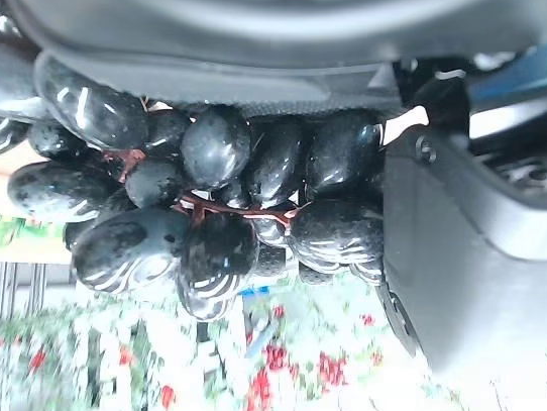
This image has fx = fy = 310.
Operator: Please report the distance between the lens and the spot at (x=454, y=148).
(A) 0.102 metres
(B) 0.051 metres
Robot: (B) 0.051 metres
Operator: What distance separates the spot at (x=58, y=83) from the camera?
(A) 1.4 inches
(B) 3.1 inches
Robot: (B) 3.1 inches
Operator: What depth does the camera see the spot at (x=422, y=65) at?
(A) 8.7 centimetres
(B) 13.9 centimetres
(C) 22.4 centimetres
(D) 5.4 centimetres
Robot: (D) 5.4 centimetres
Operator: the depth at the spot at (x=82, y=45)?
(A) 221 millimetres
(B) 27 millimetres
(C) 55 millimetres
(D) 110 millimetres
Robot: (C) 55 millimetres
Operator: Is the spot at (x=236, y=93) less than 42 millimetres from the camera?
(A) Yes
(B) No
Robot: (B) No
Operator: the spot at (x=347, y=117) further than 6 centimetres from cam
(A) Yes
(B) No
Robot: (A) Yes
